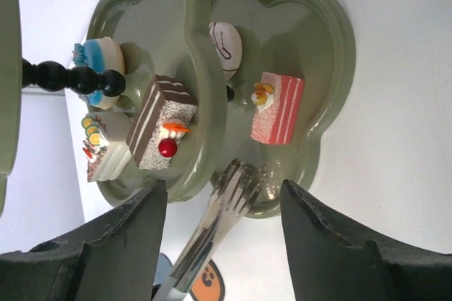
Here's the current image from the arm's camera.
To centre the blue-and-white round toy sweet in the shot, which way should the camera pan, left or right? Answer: Left.
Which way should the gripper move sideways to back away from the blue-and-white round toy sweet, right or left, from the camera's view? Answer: Right.
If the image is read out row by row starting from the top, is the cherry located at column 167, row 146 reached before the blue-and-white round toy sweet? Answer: No.
